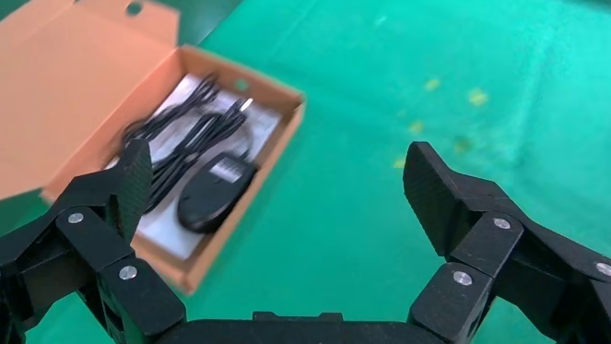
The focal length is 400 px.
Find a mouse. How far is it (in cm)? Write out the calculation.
Pixel: (216, 190)
Opposite edges: (186, 228), (237, 158)
Span in the image = sqrt((237 - 186)^2 + (228 - 158)^2) = 87 px
Real span: about 8.6 cm
Depth = focal length * real span / span in the image = 400 * 8.6 / 87 = 39.5 cm
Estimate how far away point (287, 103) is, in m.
0.450
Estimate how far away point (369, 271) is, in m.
0.368
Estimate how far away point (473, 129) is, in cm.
44.6
